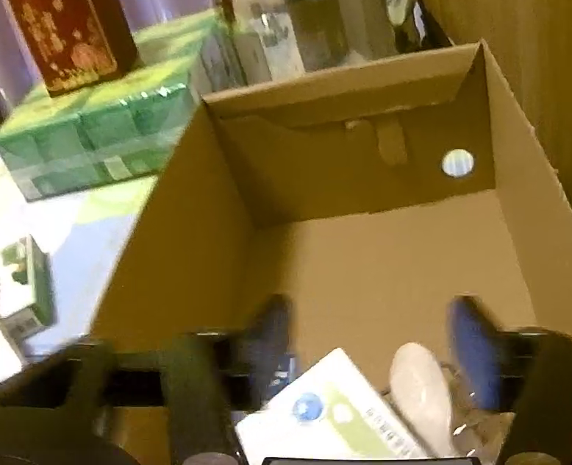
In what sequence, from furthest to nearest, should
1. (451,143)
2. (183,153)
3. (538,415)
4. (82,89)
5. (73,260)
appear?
(82,89) > (73,260) > (451,143) > (183,153) > (538,415)

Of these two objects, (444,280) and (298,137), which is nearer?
(444,280)

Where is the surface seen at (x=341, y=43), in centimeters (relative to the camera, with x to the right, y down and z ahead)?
(5.4, -19.4, 54.1)

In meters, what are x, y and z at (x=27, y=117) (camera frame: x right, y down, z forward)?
(-0.303, -0.124, 0.580)

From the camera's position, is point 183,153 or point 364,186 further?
point 364,186

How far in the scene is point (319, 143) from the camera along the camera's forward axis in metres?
0.399

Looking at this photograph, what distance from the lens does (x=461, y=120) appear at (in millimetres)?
375

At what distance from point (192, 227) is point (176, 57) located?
298 mm

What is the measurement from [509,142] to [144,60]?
0.439m

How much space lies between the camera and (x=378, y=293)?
37.3 centimetres

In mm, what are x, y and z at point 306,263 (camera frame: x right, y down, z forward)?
(15, 23, 415)

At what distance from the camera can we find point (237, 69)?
594 mm

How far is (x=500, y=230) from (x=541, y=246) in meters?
0.114

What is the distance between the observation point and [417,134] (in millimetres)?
387

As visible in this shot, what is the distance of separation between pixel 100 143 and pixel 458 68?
378mm

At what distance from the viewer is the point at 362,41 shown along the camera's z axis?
53.9 cm

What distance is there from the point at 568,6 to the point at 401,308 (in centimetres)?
51.7

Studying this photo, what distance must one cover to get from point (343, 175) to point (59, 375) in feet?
1.148

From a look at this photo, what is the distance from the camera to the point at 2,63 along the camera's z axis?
152.7 cm

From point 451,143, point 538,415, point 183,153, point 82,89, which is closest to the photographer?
point 538,415

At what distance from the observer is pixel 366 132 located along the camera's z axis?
38.8cm

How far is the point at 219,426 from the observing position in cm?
6.8

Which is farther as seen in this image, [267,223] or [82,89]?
[82,89]
